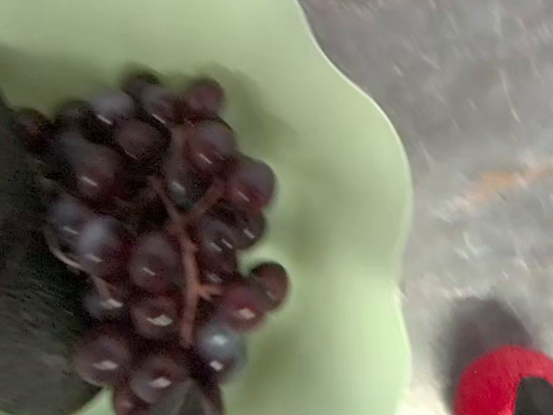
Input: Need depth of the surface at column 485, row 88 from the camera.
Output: 8.9 inches.
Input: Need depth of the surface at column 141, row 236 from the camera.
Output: 7.3 inches.
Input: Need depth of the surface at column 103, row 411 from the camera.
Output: 9.7 inches.
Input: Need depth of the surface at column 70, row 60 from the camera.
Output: 8.8 inches.
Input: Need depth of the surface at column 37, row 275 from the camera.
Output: 8.1 inches.
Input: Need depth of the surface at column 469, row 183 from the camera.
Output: 9.1 inches.
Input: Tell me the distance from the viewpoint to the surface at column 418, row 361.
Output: 9.5 inches.
